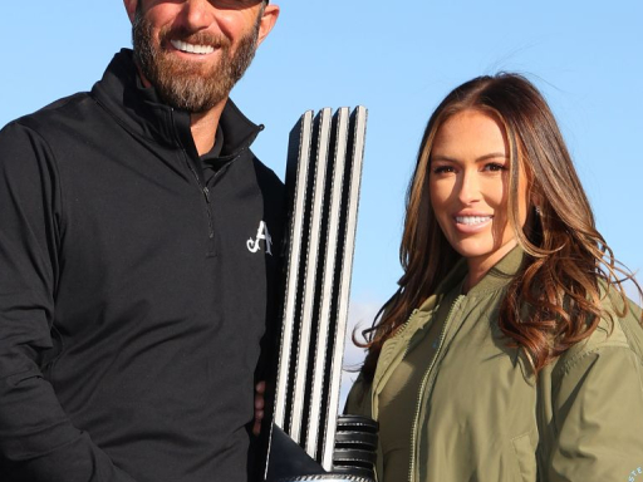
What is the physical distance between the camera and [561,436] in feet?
13.9

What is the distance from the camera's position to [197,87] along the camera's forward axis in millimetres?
4889

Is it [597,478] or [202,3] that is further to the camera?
[202,3]

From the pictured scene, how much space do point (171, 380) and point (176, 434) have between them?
169mm

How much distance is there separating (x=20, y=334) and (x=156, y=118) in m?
0.97

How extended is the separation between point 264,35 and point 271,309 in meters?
0.99

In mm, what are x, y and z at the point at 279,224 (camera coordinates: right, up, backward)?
(-147, 59, -5167)

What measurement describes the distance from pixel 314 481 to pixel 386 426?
0.56 metres

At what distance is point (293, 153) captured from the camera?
516 cm

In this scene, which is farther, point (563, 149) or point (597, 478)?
point (563, 149)

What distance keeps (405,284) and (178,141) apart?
109 centimetres

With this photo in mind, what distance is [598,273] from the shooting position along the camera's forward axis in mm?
4721

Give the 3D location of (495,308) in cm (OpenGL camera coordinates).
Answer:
(55, -21, -473)

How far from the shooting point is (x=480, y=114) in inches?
194

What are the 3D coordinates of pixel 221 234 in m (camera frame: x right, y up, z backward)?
(-0.32, 0.02, -4.81)

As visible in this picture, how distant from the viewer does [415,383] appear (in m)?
4.85

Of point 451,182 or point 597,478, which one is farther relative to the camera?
point 451,182

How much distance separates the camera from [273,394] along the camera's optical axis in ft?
15.2

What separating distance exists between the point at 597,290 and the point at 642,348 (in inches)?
9.2

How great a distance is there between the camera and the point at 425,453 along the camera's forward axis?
15.0 feet

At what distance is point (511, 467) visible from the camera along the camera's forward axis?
4.38m
